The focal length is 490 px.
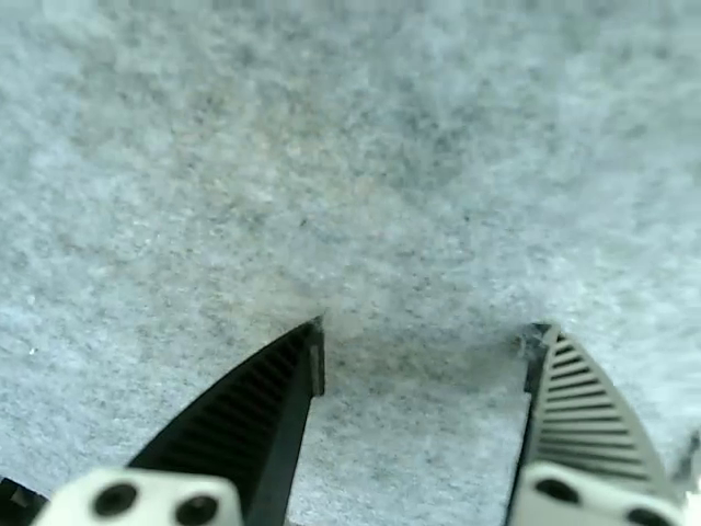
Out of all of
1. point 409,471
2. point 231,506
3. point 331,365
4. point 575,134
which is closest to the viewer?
point 231,506

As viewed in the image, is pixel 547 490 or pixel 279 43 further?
pixel 279 43

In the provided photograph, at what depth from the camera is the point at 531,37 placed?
8.3cm

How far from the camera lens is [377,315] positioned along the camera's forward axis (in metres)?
0.127

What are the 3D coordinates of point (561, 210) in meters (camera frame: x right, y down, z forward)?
(0.043, -0.010, 0.100)

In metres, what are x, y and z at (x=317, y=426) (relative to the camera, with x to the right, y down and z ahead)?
(-0.012, 0.057, 0.171)

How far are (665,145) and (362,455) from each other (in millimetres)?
140

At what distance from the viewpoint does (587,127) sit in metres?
0.089

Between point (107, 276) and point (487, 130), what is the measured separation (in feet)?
0.368

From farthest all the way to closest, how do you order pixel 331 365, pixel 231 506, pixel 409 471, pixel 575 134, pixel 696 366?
pixel 409 471, pixel 331 365, pixel 696 366, pixel 575 134, pixel 231 506

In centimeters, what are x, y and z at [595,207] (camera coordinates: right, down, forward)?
(4.8, -1.1, 9.8)

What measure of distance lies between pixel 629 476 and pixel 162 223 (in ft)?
0.367

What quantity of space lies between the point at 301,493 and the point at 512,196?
16.9 centimetres

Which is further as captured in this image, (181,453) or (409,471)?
(409,471)

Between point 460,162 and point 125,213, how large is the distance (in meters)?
0.085

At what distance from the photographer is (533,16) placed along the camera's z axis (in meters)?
0.081

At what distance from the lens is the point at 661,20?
0.077 m

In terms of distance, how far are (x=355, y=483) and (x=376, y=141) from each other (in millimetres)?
151

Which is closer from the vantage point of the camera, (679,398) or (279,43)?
(279,43)

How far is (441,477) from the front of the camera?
7.17 inches

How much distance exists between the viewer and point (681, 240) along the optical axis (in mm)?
95

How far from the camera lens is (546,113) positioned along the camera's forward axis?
8.9 centimetres

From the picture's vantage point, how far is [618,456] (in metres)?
0.079
